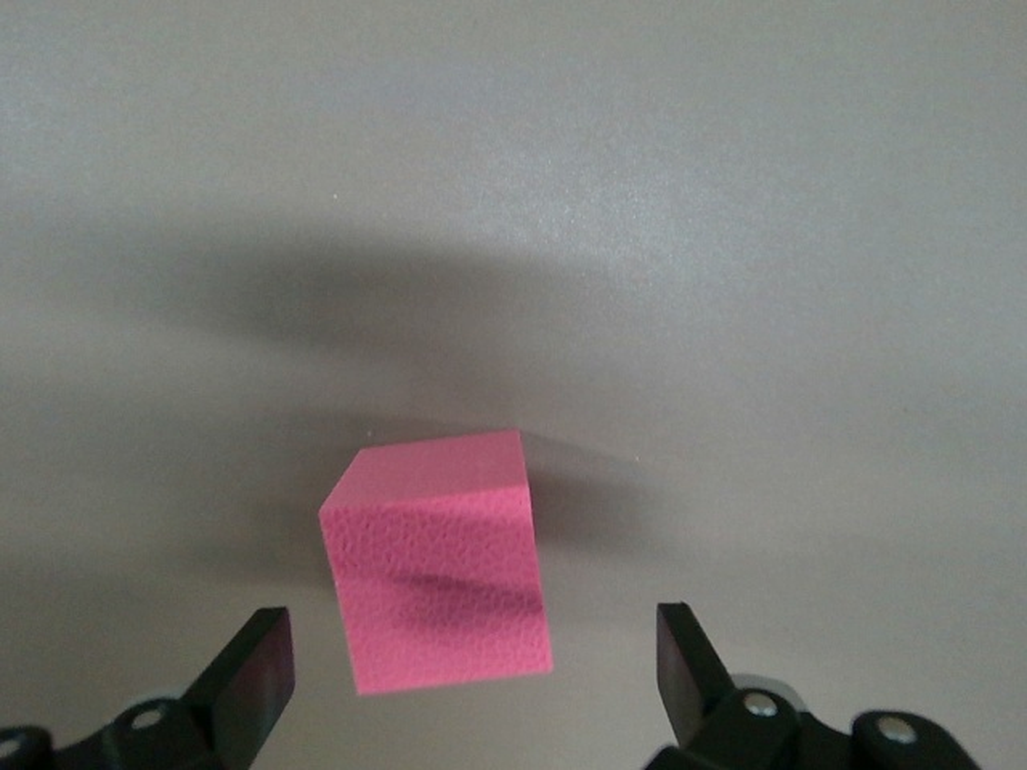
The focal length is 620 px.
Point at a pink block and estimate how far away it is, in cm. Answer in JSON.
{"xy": [426, 520], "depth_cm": 17.4}
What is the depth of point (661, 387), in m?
0.225
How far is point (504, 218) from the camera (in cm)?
21.1
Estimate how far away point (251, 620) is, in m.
0.139
